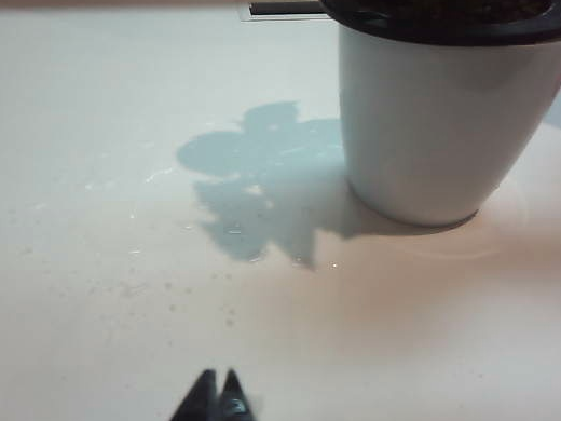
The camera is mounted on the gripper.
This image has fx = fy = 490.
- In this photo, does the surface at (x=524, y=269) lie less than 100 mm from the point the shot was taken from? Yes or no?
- No
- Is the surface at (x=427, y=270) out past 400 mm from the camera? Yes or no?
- No
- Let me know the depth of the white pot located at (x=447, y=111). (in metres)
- Depth: 0.240 m.
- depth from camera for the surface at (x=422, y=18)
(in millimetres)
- Approximately 239 mm.
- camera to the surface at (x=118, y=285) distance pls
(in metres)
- Estimated at 0.267 m.
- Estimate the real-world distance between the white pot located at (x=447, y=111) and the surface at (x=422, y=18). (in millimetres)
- It's about 47 mm.
